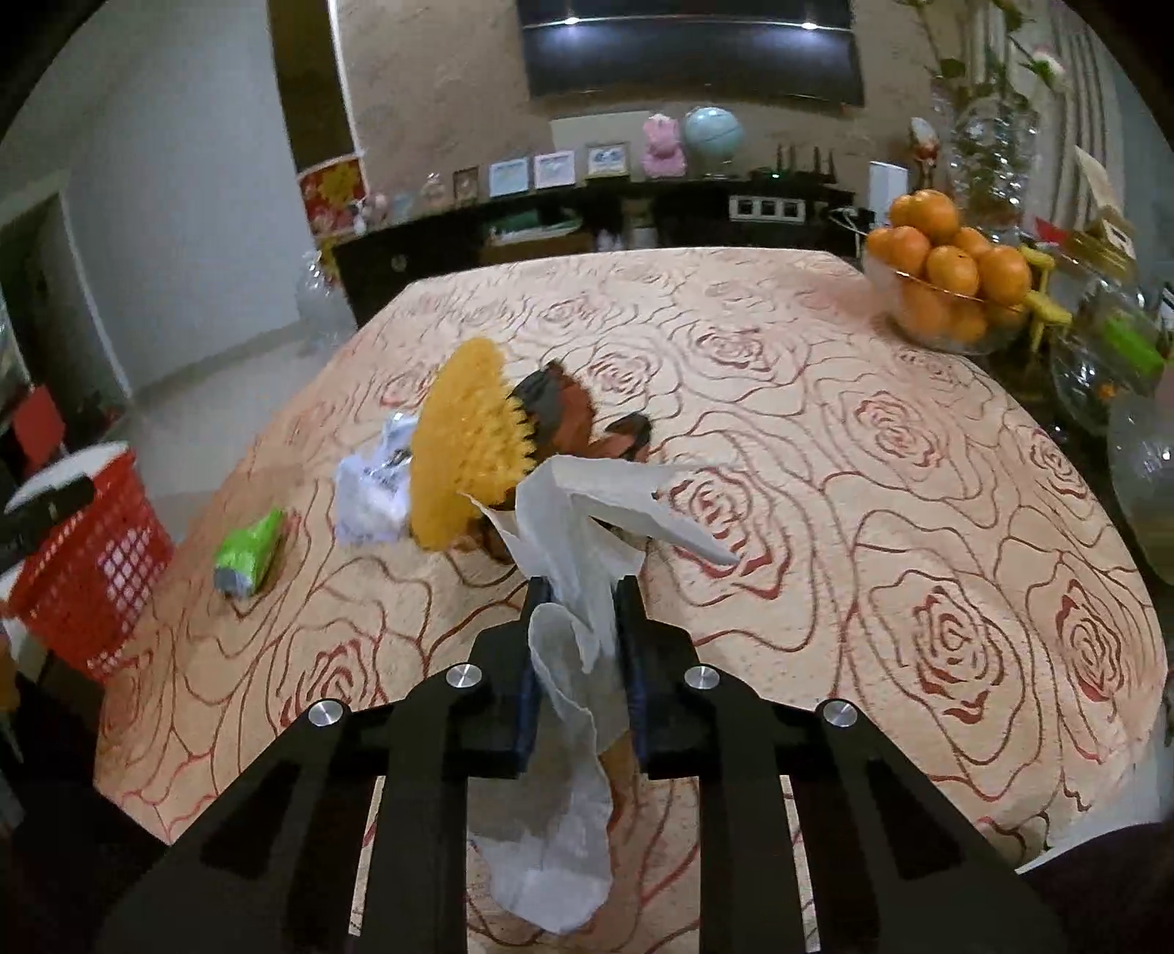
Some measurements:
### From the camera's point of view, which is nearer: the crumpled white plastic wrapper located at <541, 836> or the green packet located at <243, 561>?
the crumpled white plastic wrapper

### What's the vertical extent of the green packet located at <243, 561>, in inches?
roughly 0.9 in

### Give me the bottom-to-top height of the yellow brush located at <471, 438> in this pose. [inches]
roughly 3.5 in

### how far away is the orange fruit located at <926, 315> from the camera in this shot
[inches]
roughly 11.0 in

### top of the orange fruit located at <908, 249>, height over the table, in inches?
roughly 4.0 in

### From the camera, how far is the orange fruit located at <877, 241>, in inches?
roughly 12.0 in

